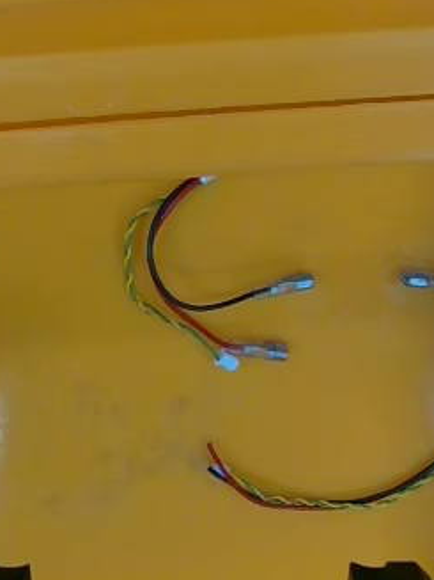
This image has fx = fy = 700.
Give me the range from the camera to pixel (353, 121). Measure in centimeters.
15.9 cm
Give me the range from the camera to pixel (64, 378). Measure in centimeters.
26.7 cm
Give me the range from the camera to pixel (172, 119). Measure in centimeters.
15.8 cm
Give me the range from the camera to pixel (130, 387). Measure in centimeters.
26.9 cm
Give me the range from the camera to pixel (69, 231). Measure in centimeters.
23.8 cm
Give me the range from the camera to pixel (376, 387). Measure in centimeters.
27.3 cm
